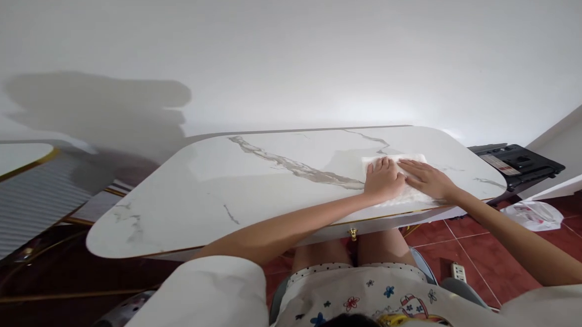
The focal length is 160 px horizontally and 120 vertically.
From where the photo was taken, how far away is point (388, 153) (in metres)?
0.403

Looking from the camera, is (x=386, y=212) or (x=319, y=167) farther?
(x=319, y=167)

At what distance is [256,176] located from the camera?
1.448 feet

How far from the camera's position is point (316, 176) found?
393 millimetres

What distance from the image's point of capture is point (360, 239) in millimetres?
527

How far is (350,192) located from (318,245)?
0.947 ft

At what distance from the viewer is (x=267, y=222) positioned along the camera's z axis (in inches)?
9.94

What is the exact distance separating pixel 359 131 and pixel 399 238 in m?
0.510

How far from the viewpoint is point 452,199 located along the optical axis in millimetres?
207

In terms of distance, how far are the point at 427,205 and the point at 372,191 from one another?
0.131m

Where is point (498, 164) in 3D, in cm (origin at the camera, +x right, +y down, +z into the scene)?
(90.2, 1.0, 41.4)

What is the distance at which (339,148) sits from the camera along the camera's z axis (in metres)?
0.466

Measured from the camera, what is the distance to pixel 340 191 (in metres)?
0.338

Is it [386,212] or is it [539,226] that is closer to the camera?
[386,212]

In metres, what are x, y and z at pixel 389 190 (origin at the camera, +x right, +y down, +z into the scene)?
(0.165, 0.067, 0.249)

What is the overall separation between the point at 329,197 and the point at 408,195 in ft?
0.539

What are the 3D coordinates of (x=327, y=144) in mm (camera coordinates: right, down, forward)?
(104, -77, 496)

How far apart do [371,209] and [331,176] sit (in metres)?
0.139

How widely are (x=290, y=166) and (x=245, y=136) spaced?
0.252 m

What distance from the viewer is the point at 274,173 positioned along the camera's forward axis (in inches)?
17.16
